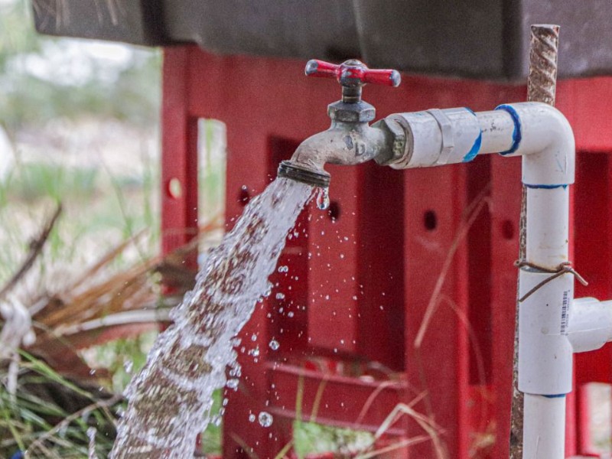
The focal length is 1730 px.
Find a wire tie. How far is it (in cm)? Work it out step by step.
Position in the image: (553, 271)
Endpoints: (515, 265), (583, 277)
Size in the image = sqrt((583 - 515)^2 + (277 - 265)^2) = 69 px
Physical size ≈ 4.3 cm
Depth = focal length * physical size / size in the image = 1730 * 4.3 / 69 = 107.8 cm
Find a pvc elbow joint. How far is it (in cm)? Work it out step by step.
Position in the image: (542, 144)
Endpoints: (524, 102), (559, 185)
Size in the image = sqrt((559 - 524)^2 + (185 - 102)^2) = 90 px
Physical size ≈ 5.6 cm
Depth = focal length * physical size / size in the image = 1730 * 5.6 / 90 = 107.6 cm
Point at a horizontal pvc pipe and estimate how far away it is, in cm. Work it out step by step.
Position in the image: (492, 137)
Endpoints: (391, 117), (573, 144)
Size in the image = sqrt((573 - 391)^2 + (144 - 117)^2) = 184 px
Physical size ≈ 11.2 cm
Depth = focal length * physical size / size in the image = 1730 * 11.2 / 184 = 105.3 cm
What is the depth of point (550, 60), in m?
1.095
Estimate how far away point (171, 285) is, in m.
1.619
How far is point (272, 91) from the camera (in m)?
1.420
